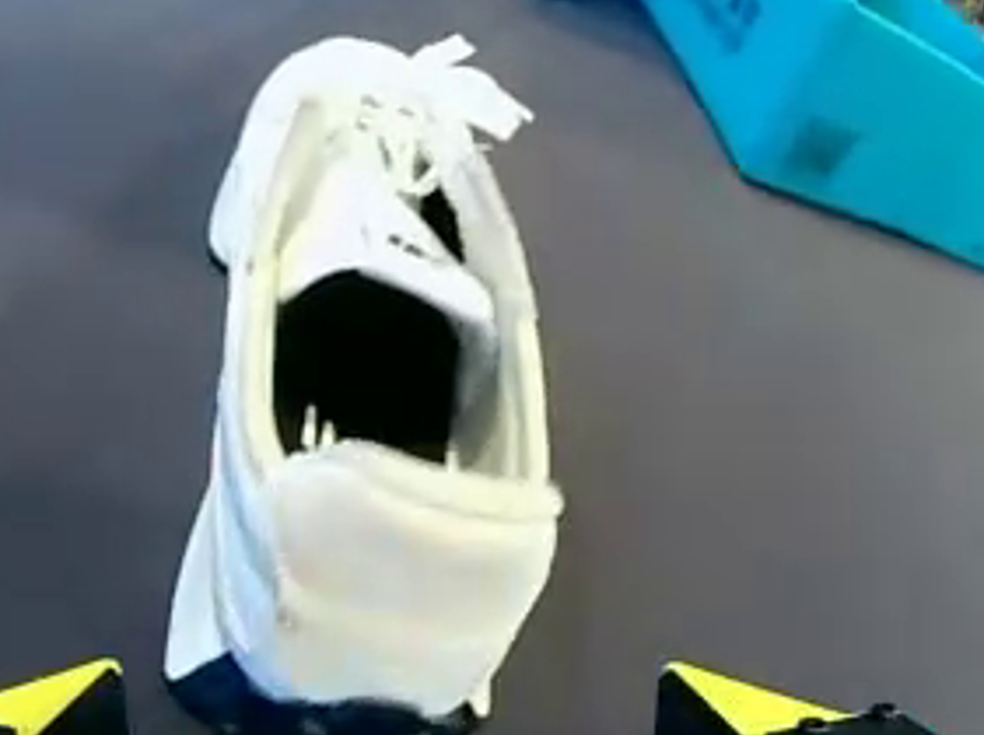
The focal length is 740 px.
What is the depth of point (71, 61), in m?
0.351
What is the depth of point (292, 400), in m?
0.204
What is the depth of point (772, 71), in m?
0.380
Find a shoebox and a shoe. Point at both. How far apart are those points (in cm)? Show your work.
Shoebox: pixel (856, 99), depth ≈ 35.2 cm
Shoe: pixel (372, 537), depth ≈ 10.8 cm
Offset across the image ≈ 34.6 cm
Depth offset = 35.2 - 10.8 = 24.4 cm
Total distance = sqrt(offset across the image^2 + depth offset^2) = sqrt(34.6^2 + 24.4^2) = 42.3 cm
